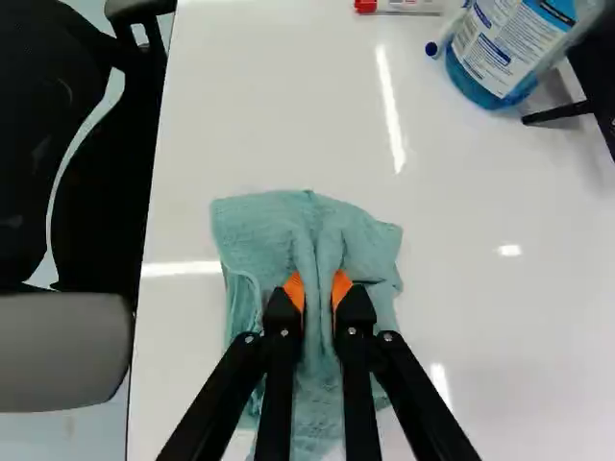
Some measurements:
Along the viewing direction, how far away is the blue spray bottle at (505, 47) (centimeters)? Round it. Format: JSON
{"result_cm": 21}
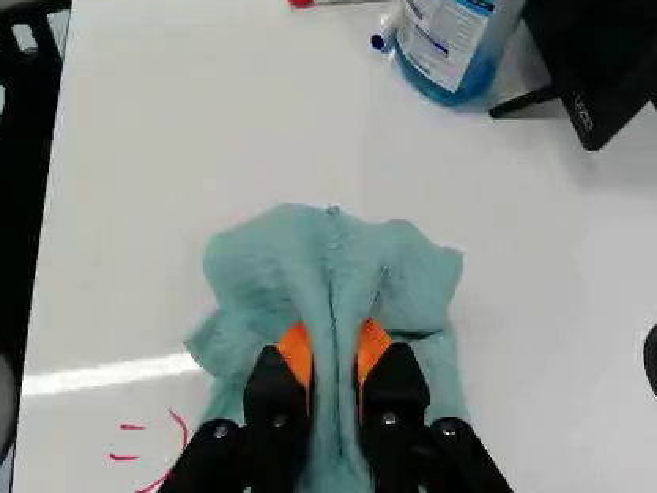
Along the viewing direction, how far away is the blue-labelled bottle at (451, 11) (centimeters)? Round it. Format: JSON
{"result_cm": 32}
